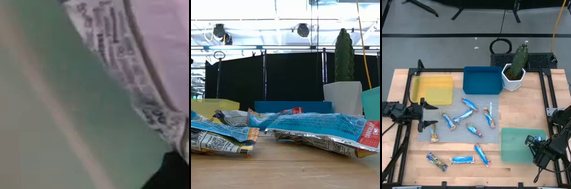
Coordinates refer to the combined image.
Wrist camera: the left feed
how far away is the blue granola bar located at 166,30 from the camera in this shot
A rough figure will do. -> About 3 inches.
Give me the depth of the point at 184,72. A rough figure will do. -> About 3 inches.
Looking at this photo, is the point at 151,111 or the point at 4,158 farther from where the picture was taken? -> The point at 4,158.
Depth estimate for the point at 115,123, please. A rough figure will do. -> About 5 inches.
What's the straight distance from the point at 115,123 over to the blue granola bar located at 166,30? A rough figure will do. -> About 2 inches.
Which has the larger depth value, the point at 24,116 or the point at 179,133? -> The point at 24,116.
